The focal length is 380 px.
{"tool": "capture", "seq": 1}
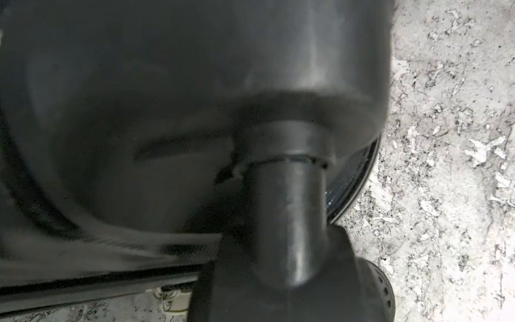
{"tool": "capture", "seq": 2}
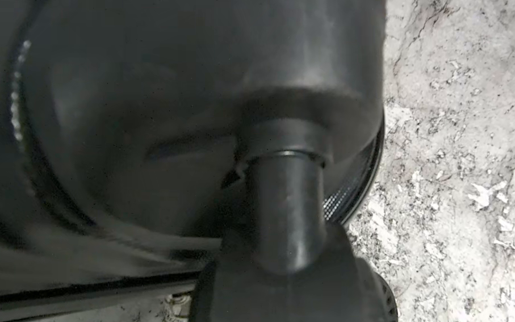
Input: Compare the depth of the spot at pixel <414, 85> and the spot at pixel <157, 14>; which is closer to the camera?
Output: The spot at pixel <157, 14>.
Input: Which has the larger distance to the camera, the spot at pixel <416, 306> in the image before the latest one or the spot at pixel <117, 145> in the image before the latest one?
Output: The spot at pixel <416, 306> in the image before the latest one.
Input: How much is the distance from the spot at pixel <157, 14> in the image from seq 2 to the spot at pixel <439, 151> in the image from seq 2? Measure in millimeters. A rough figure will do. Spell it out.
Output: Two hundred seventy-four millimetres.
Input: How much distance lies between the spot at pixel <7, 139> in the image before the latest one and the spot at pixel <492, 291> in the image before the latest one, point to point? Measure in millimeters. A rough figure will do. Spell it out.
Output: Two hundred eighty-four millimetres.
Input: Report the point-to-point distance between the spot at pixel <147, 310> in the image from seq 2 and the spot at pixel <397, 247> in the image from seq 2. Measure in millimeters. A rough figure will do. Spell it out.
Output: One hundred eighty-eight millimetres.
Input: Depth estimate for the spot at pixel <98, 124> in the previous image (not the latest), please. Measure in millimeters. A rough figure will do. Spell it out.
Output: Sixty-one millimetres.
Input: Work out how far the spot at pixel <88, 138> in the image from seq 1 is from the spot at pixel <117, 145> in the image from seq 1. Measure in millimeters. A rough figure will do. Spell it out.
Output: Four millimetres.
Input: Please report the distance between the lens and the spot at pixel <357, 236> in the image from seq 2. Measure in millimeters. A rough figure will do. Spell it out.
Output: Two hundred seventy-five millimetres.
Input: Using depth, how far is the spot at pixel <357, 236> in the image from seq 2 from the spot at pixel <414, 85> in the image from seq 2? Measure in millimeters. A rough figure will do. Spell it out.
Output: One hundred twenty-four millimetres.
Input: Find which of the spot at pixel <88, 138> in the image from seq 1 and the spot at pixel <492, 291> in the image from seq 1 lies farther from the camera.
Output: The spot at pixel <492, 291> in the image from seq 1.
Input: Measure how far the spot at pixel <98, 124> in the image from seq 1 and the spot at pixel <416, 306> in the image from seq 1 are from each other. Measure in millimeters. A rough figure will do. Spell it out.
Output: Two hundred fifty millimetres.
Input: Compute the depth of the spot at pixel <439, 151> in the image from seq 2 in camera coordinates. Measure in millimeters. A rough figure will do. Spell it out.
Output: Two hundred eighty-six millimetres.
